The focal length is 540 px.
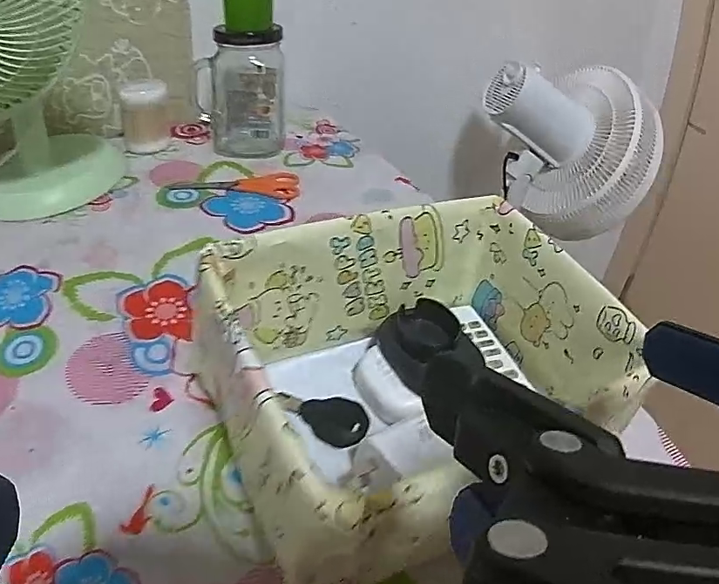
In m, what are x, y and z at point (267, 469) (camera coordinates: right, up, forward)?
(-0.032, -0.065, 0.189)

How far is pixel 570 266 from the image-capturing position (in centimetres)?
28.4

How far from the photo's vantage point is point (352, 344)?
0.331 m

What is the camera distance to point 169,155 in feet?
1.815

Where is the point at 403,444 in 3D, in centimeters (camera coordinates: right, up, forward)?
(2.3, -7.2, 25.2)

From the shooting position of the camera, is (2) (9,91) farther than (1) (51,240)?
No

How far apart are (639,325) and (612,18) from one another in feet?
3.028

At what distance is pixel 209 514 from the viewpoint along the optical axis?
0.242 meters

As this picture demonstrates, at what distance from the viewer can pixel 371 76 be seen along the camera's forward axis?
2.392 feet

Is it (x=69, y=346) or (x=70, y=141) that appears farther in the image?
(x=70, y=141)

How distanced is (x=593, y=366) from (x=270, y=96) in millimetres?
407

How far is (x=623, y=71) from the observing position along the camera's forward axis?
38.75 inches

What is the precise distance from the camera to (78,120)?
1.832ft

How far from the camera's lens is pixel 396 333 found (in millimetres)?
311

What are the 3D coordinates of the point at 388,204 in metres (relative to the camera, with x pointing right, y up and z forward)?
(0.029, 0.082, 0.506)

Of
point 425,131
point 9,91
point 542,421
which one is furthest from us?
point 425,131

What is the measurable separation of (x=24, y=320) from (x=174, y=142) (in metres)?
0.320

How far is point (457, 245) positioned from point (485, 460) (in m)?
0.251

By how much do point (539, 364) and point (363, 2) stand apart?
56.0 centimetres

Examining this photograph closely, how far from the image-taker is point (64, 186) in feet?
1.470

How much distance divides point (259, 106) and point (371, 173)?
0.135 metres

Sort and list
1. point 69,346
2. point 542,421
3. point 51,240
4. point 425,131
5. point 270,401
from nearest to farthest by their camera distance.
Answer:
point 542,421
point 270,401
point 69,346
point 51,240
point 425,131

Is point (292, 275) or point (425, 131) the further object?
point (425, 131)
